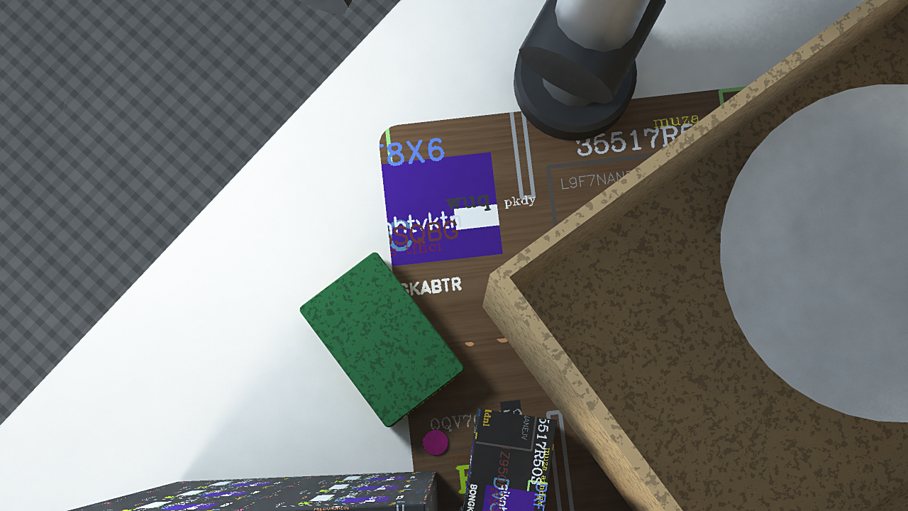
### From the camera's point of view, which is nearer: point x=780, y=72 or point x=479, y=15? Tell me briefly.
Point x=780, y=72 is closer to the camera.

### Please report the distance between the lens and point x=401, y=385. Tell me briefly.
Depth: 34.0 inches.

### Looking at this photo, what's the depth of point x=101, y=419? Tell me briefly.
It's roughly 35.1 inches from the lens.

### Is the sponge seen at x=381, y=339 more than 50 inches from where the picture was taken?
No.

